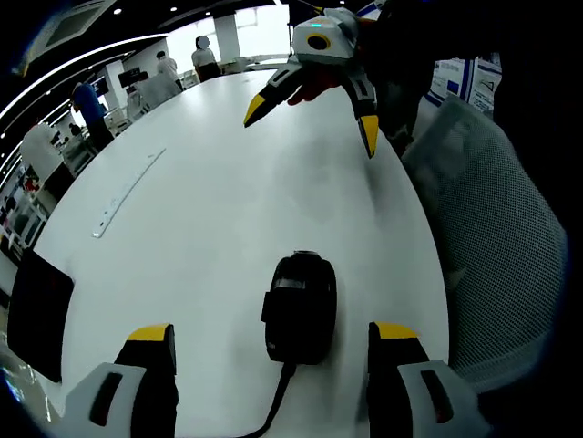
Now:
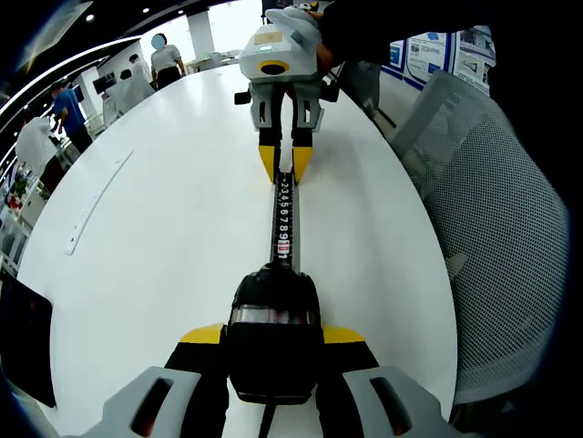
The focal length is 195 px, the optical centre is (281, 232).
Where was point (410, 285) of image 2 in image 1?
[409, 286]
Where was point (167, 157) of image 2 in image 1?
[200, 156]
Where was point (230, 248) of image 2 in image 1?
[257, 242]
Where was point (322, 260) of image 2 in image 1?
[334, 258]
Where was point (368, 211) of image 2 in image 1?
[378, 220]
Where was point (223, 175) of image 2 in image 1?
[254, 179]
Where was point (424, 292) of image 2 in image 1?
[422, 294]
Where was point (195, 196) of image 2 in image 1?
[228, 195]
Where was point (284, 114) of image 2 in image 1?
[310, 125]
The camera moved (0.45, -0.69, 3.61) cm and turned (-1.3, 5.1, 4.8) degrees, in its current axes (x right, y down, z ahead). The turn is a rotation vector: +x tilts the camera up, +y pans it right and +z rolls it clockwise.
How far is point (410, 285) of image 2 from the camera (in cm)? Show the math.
Match in image 1: (409, 286)
Lens distortion: too large to triangulate
Depth by eye ≈ 16.0 cm
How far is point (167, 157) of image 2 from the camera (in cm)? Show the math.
Match in image 1: (200, 156)
Lens distortion: too large to triangulate
Depth by eye ≈ 31.6 cm
